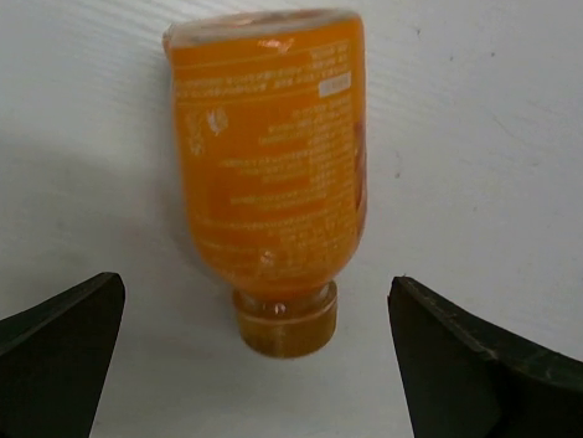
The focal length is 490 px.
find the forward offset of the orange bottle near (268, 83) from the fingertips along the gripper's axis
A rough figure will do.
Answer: approx. 3 cm
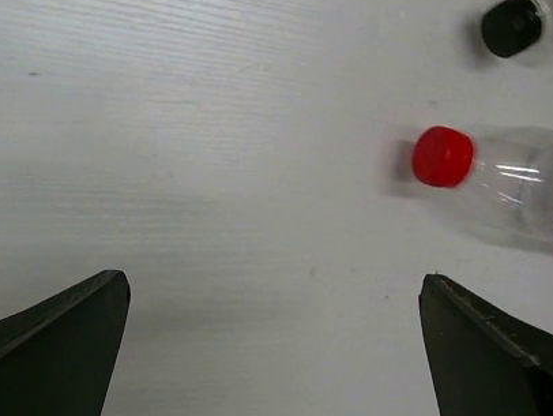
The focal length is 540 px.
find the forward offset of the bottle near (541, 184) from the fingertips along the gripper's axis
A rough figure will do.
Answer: approx. 14 cm
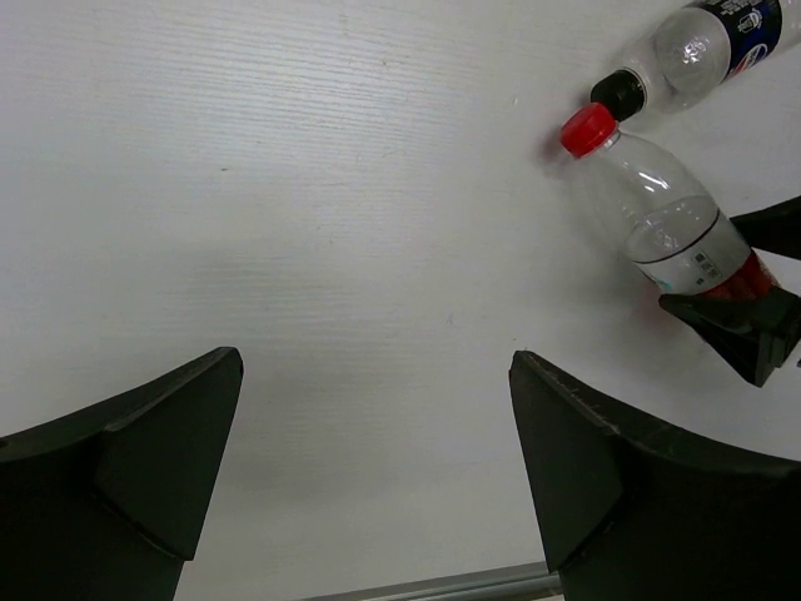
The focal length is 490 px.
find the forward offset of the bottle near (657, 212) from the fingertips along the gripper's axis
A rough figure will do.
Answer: approx. 16 cm
